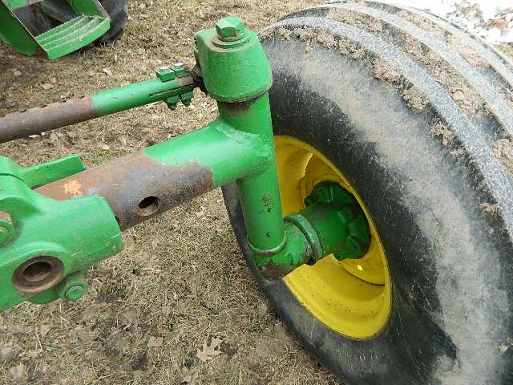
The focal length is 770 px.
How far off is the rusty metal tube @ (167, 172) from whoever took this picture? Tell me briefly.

It's 111.6 centimetres away.

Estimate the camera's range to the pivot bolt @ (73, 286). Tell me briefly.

The depth is 111.0 centimetres.

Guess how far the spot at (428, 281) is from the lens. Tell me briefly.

I'd estimate 113.1 centimetres.

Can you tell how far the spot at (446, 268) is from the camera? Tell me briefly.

It's 110.5 centimetres away.

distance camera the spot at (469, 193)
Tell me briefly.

Its depth is about 107.8 centimetres.

